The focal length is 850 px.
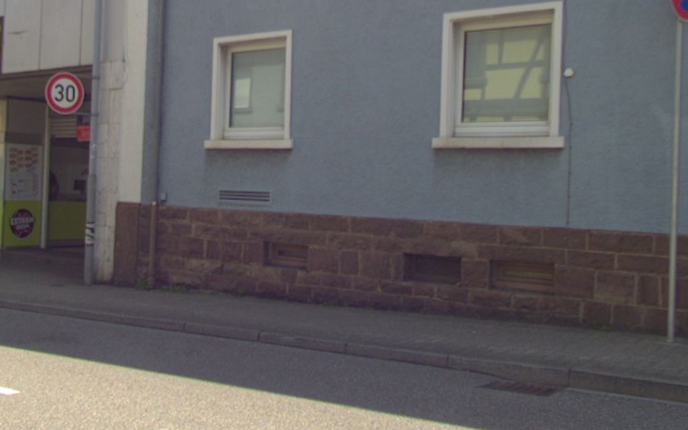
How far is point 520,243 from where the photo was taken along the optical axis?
930 cm

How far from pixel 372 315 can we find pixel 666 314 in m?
2.89

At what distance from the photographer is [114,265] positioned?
1232 cm

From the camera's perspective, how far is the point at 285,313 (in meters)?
9.78

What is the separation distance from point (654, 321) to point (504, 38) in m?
3.24

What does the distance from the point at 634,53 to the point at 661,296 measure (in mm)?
2277

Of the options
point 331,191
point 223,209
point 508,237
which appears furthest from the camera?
point 223,209

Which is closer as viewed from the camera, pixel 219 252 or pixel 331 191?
pixel 331 191

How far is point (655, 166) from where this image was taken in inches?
342

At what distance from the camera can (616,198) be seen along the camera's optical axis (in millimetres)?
8844

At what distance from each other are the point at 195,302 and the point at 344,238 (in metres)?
2.06

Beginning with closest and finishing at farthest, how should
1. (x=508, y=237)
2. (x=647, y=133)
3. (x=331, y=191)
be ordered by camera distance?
(x=647, y=133) → (x=508, y=237) → (x=331, y=191)

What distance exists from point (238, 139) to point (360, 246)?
2360 millimetres

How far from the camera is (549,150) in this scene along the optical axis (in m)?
9.18

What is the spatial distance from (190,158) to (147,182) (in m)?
0.85

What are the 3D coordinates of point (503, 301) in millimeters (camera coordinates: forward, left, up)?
(9410, -1646, -876)

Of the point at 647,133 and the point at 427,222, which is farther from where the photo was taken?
the point at 427,222

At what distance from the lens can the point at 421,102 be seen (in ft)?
32.3

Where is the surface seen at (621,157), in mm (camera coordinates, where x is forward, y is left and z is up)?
(8837, -2667, 556)

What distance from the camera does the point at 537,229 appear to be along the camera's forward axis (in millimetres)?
9219

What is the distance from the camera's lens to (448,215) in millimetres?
9764

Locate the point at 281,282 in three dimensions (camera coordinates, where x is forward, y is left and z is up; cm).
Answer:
(1080, 81, -83)

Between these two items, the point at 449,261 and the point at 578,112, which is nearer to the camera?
the point at 578,112
